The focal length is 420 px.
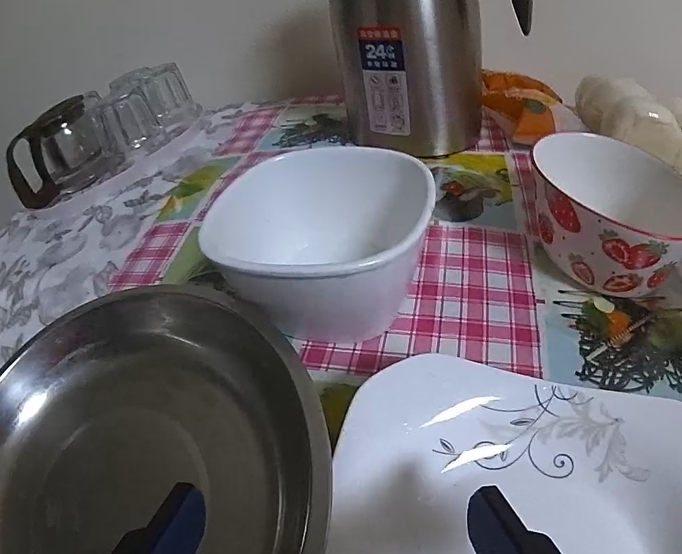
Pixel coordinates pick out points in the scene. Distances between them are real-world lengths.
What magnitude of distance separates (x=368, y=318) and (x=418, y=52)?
22.6 cm

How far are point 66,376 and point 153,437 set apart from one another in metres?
0.081

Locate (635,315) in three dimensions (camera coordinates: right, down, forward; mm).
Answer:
(171, 12, 201)

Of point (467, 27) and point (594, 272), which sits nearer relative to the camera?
point (594, 272)

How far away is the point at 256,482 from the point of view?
0.525ft

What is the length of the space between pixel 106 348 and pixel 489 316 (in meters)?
0.218

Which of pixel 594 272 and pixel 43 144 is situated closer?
pixel 594 272

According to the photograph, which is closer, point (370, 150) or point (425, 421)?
point (425, 421)

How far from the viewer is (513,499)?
0.445 feet

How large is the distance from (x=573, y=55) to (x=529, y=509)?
520 mm

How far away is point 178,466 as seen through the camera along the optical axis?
0.559ft

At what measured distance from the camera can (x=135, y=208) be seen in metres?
0.370

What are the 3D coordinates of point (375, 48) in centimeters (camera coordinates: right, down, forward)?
(2.7, -18.4, 29.7)

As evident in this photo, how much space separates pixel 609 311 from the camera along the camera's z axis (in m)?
0.206

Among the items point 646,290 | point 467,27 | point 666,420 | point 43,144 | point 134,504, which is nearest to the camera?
point 666,420

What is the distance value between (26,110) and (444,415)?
868 millimetres

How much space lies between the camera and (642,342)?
0.611 ft

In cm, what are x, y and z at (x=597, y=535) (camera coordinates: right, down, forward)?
(10.3, 9.3, 11.7)

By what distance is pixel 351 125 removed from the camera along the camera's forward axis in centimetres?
38.3

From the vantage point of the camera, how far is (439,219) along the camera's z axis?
0.917ft

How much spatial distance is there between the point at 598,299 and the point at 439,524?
0.163m

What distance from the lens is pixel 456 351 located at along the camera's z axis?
200mm

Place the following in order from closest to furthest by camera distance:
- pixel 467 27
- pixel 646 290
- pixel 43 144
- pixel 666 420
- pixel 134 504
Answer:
pixel 666 420 → pixel 134 504 → pixel 646 290 → pixel 467 27 → pixel 43 144
